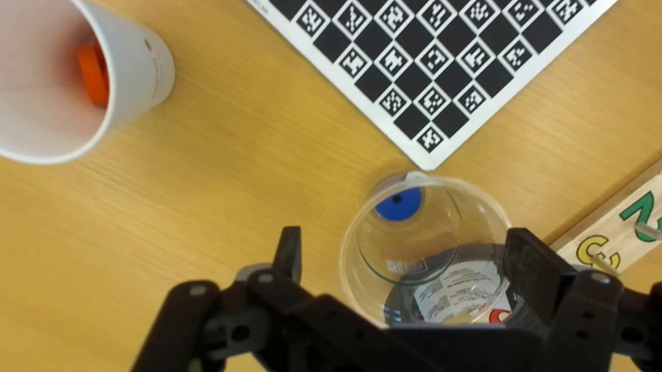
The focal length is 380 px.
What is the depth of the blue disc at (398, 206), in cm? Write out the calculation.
True size ≈ 3.7 cm
Edges: (379, 215), (422, 197)
Size in the image = √((422 - 379)² + (215 - 197)²) = 47 px
Depth = focal length × true size / size in the image = 380 × 3.7 / 47 = 29.9 cm
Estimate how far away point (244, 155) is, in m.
0.297
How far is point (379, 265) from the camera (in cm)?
30.4
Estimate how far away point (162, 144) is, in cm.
29.4
